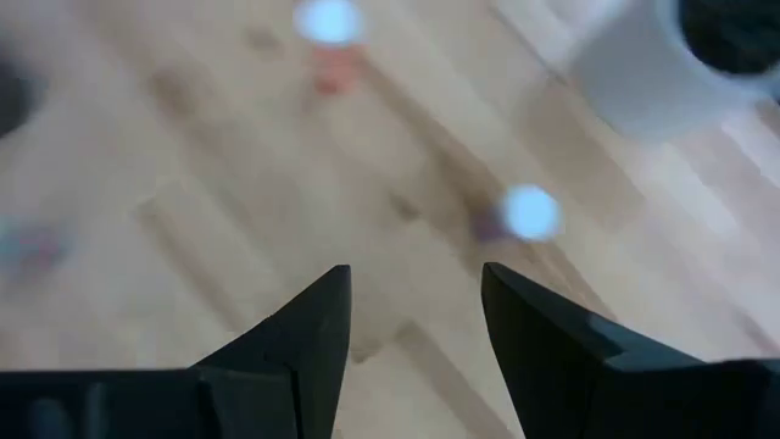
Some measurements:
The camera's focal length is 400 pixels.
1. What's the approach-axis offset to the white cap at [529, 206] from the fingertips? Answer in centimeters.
8.8 cm
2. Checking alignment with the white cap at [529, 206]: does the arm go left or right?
right
